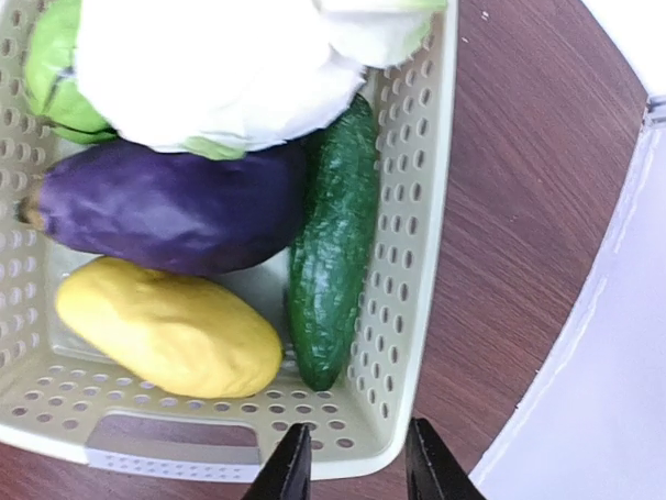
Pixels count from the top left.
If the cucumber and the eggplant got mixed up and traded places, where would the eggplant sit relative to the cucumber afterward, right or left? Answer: right
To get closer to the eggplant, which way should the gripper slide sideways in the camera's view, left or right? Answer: left
